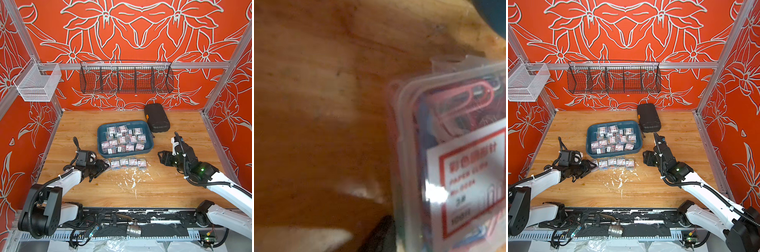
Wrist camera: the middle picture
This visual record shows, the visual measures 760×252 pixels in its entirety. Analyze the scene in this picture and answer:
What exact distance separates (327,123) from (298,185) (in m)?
0.018

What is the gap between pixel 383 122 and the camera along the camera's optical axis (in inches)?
3.58

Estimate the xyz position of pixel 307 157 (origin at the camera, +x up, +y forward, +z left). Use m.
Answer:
(-0.007, 0.085, 0.019)

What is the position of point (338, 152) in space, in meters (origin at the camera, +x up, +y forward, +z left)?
(-0.007, 0.088, 0.011)

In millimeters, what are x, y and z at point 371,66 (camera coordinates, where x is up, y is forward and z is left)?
(17, 83, 2)

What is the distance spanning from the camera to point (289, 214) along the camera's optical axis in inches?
3.50

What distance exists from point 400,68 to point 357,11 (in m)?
0.021

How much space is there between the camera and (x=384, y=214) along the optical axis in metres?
0.103

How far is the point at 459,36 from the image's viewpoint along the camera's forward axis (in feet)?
0.299

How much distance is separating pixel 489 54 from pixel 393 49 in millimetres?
45

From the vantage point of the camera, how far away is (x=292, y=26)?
72 mm

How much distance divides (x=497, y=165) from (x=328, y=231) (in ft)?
0.193

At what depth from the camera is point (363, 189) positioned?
0.096 m

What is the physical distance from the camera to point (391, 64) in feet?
0.278

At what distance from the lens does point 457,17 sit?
8.8cm

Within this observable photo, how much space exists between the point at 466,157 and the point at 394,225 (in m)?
0.038

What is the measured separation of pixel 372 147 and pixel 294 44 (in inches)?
1.47

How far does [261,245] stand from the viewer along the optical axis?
89mm
